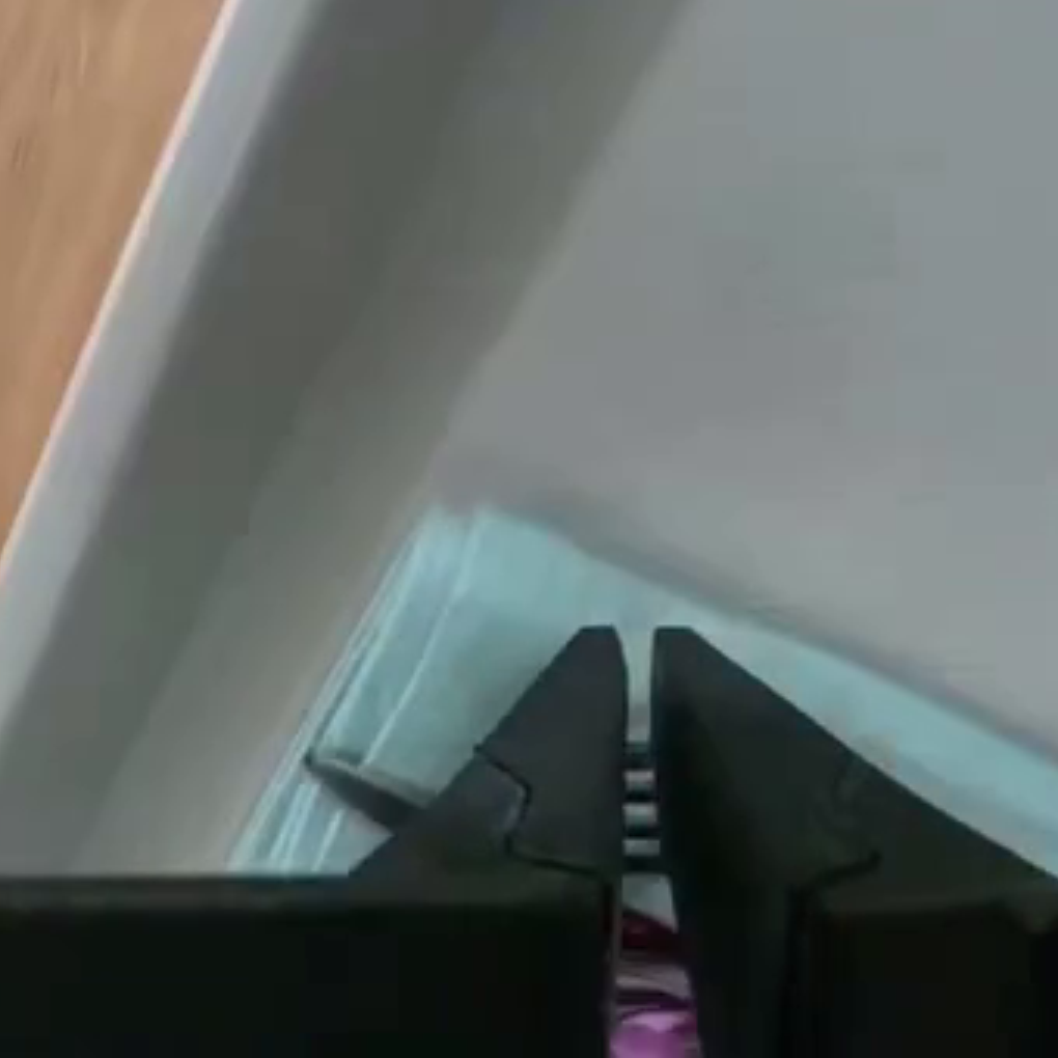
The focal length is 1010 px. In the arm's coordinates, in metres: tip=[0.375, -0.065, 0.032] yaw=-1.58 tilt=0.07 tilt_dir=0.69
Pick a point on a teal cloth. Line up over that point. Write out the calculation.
Teal cloth: pixel (496, 589)
Where the gripper would land: (640, 596)
Gap right in the picture ≈ -0.019 m
Gap up in the picture ≈ 0.002 m
Picture right, in the arm's axes = (cos(yaw), sin(yaw)) = (cos(-1.58), sin(-1.58)) = (-0.009, -1.000)
Picture up, in the arm's axes = (-sin(yaw), cos(yaw)) = (1.000, -0.009)
Move = gap right × picture right + gap up × picture up = -0.019 × (-0.009, -1.000) + 0.002 × (1.000, -0.009) = (0.002, 0.019) m
Target = tip + move = (0.375, -0.065) + (0.002, 0.019) = (0.377, -0.046) m
Length of the move = √(0.002² + 0.019²) = 0.019 m
Lined up already (within 0.02 m)? 0.019 < 0.02, so yes
